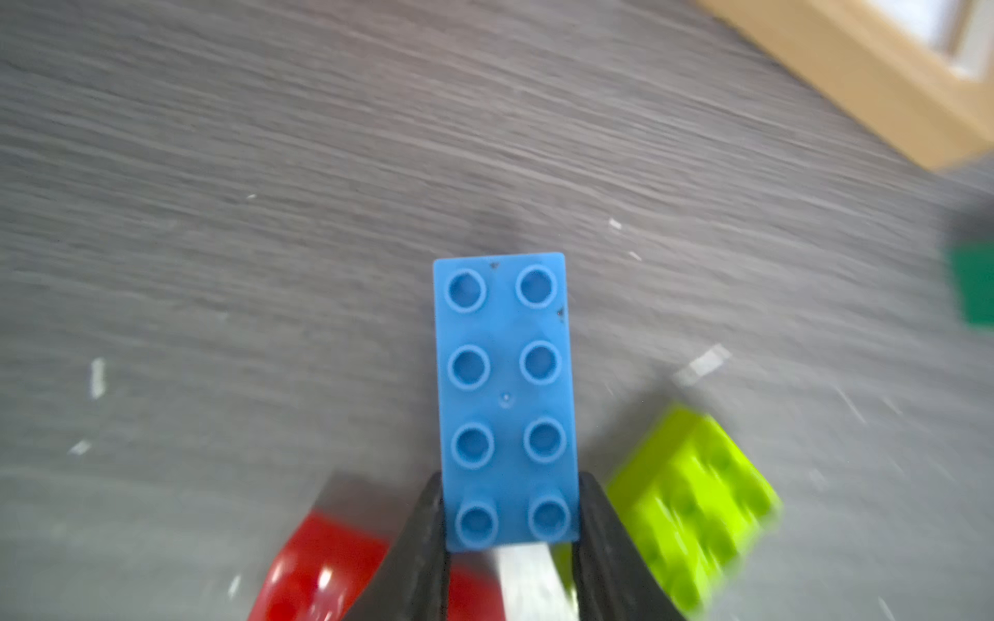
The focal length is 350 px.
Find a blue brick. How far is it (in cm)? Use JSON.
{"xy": [502, 313], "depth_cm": 7.6}
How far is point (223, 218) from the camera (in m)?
0.106
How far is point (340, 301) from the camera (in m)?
0.109
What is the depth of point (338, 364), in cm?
10.7
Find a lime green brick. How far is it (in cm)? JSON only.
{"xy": [695, 503], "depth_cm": 9.6}
